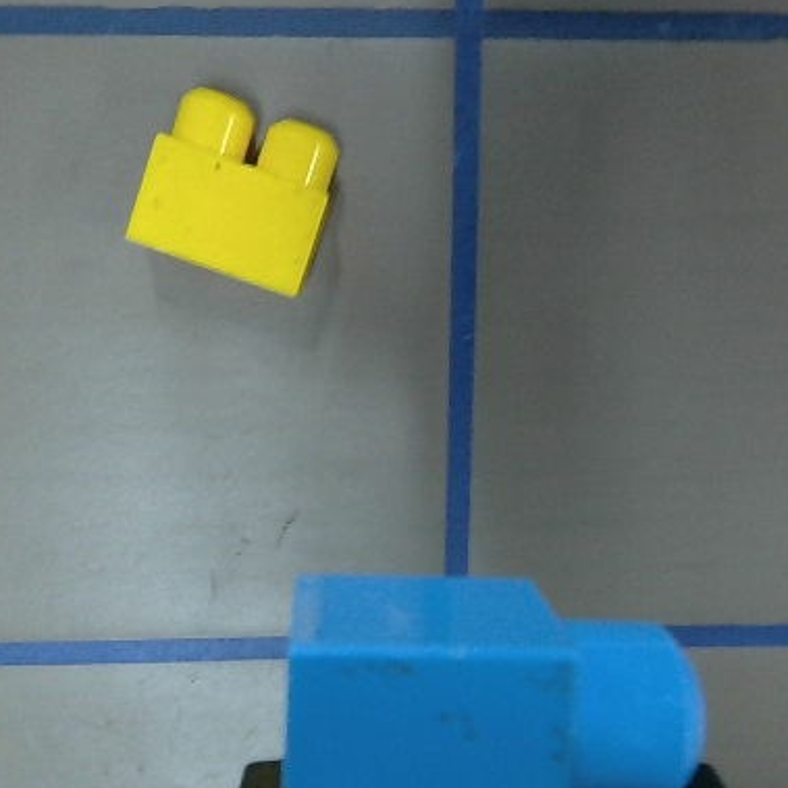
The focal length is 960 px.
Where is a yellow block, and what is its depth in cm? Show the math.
Location: (215, 211)
Edge pixels: (150, 158), (323, 218)
Span in pixels = √((323 − 150)² + (218 − 158)²) = 183 px
Actual span ≈ 6.6 cm
Depth = focal length × actual span / span in pixels = 960 × 6.6 / 183 = 34.6 cm
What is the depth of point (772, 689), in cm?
42.4
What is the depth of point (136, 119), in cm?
36.1
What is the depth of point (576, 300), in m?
0.39
